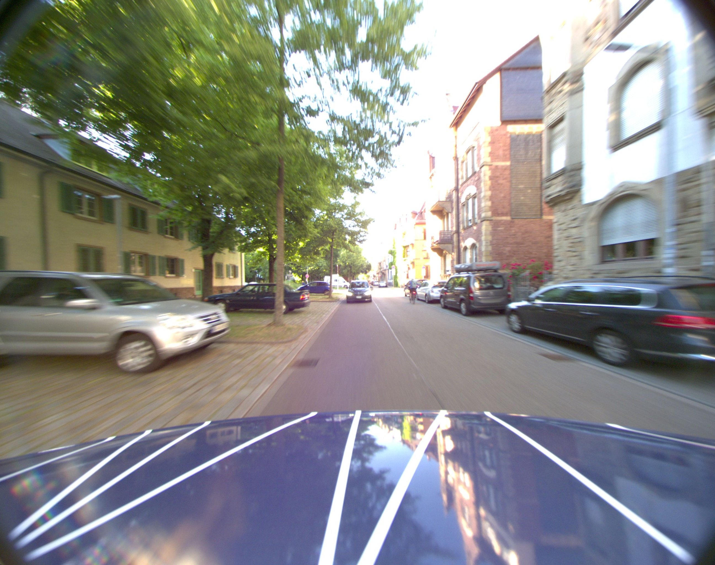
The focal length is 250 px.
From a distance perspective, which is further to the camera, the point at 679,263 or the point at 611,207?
the point at 611,207

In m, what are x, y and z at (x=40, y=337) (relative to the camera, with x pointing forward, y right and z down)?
(3.85, -4.88, 0.80)

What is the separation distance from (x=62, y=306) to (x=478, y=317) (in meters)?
12.2

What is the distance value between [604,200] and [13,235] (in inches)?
849

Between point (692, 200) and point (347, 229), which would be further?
point (347, 229)

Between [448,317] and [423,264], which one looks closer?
[448,317]

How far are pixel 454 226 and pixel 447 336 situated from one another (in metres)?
15.6

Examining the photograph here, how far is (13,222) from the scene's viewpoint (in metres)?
9.75

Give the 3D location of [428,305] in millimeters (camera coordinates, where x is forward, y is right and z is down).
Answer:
(16038, 4471, 1301)

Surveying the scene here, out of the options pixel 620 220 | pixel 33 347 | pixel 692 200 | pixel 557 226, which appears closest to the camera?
pixel 33 347

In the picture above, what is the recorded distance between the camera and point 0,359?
3.89 meters

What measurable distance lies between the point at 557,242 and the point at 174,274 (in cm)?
2318

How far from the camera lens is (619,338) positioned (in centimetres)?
418

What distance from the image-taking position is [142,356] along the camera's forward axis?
385 centimetres

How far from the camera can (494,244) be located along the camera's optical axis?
633 inches

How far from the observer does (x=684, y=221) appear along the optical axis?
6.25 m

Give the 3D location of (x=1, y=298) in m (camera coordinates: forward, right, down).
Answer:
(4.03, -5.74, 0.20)

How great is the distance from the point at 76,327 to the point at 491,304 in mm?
11221

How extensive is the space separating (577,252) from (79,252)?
21.7 m

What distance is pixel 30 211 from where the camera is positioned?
1026 centimetres

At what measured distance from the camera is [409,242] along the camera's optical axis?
45394mm

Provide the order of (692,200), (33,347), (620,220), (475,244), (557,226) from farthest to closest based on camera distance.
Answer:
(475,244) → (557,226) → (620,220) → (692,200) → (33,347)

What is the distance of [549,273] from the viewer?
1317 centimetres
